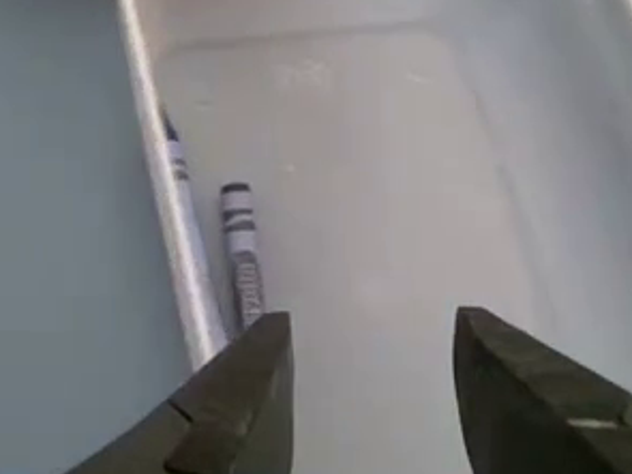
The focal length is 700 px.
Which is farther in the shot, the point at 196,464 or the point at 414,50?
the point at 414,50

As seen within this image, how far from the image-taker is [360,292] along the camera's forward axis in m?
0.205

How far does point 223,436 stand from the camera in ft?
0.220

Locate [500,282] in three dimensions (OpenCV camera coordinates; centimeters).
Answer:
(5.7, 1.4, 21.7)

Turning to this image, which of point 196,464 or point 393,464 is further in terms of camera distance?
point 393,464

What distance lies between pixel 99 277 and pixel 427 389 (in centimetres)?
9.7

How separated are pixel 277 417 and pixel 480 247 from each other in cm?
14.3

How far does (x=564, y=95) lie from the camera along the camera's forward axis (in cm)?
20.1

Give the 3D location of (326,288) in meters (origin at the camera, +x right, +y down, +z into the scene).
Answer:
(0.003, 0.015, 0.202)

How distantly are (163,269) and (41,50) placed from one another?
72 mm

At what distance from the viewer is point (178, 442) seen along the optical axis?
0.066 m

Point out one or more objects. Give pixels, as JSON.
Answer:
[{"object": "clear tray", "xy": [626, 172]}]

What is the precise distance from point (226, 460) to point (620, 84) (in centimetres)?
15.9

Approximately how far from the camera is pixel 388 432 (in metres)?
0.196

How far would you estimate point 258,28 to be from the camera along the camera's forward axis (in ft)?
0.688

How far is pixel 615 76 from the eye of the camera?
182 millimetres

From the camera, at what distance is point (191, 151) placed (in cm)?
20.2
